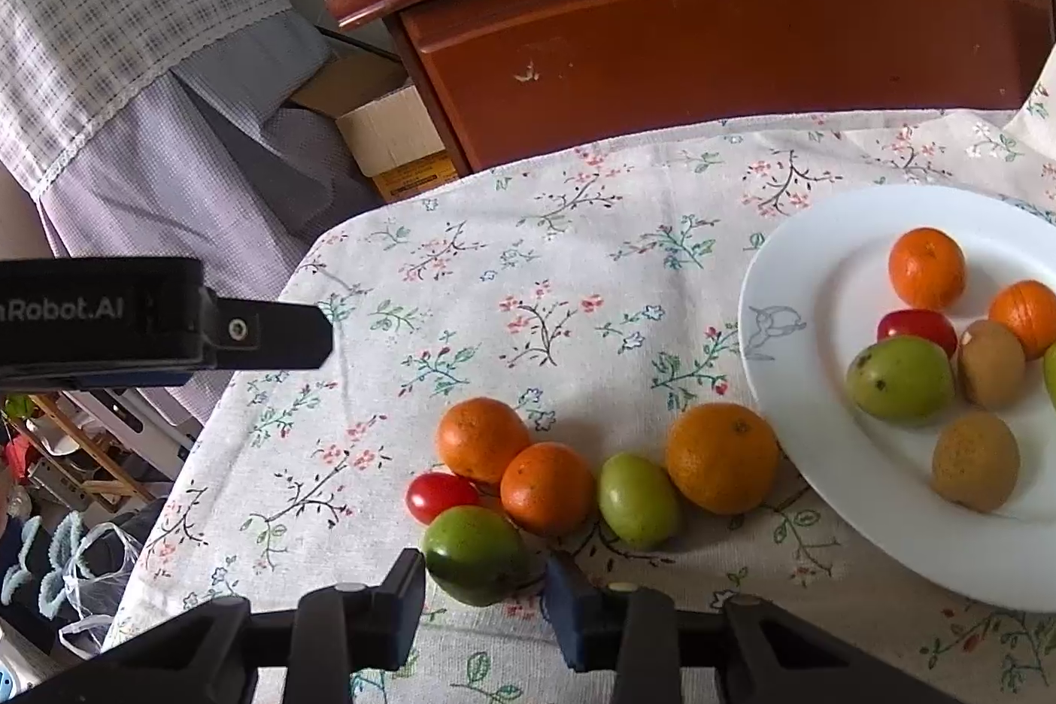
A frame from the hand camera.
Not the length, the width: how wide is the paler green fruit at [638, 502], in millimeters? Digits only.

22

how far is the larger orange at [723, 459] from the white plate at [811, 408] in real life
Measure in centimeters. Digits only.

4.2

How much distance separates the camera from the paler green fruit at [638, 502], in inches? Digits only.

6.1

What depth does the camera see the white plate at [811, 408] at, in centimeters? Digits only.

15.5

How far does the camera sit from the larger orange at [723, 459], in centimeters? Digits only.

14.4

